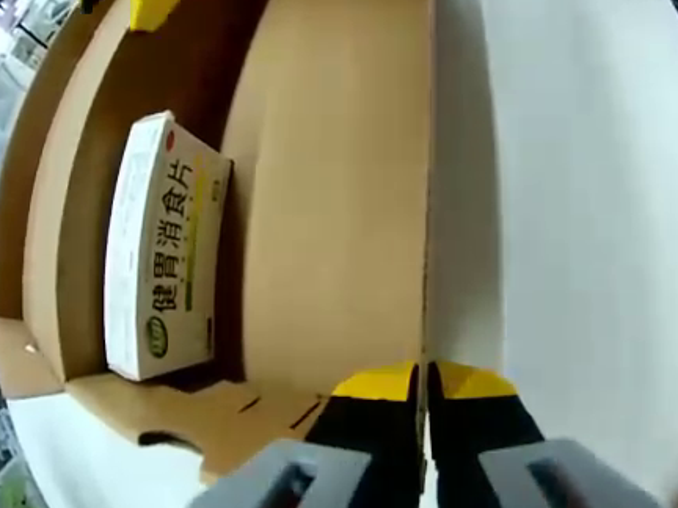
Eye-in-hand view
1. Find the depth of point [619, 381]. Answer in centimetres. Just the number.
11.5
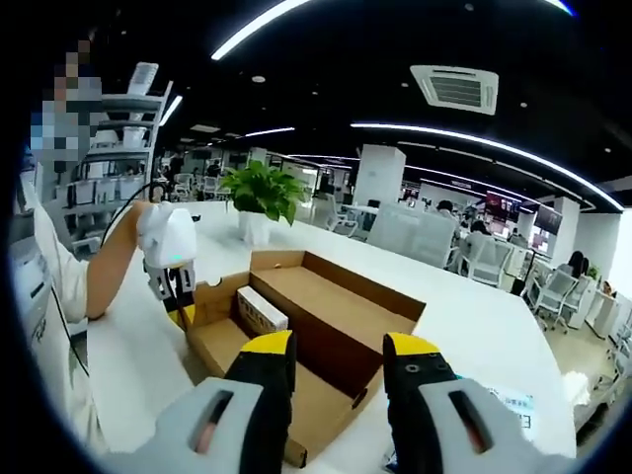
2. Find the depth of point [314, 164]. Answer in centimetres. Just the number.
498.0
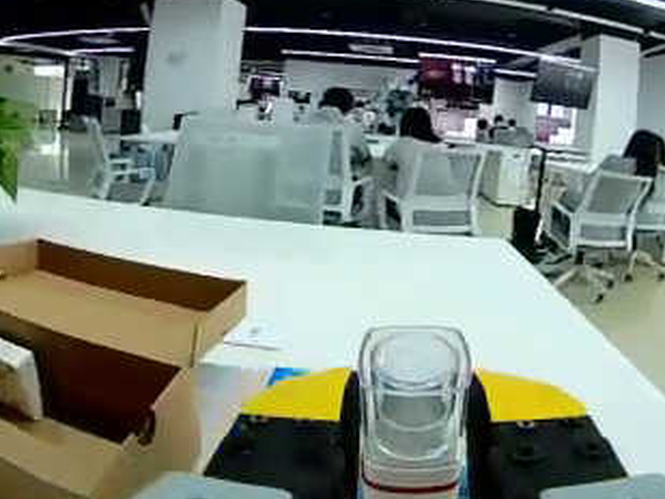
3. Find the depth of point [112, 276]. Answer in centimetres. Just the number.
48.8
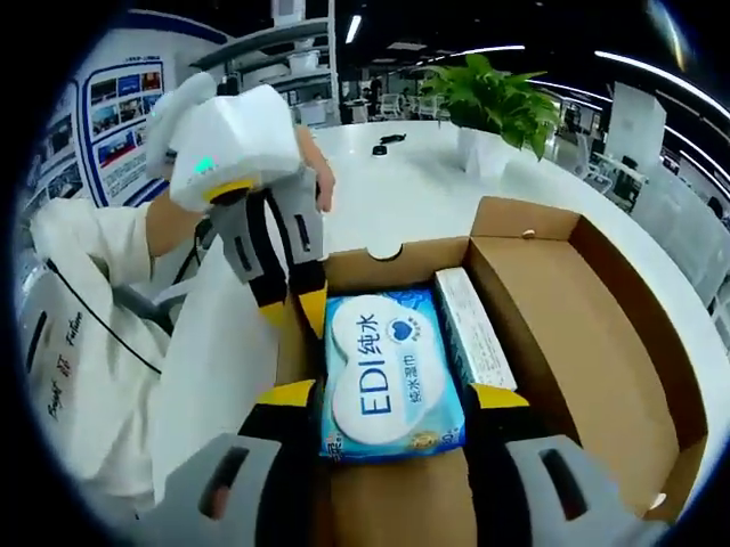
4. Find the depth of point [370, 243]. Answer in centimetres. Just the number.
35.3
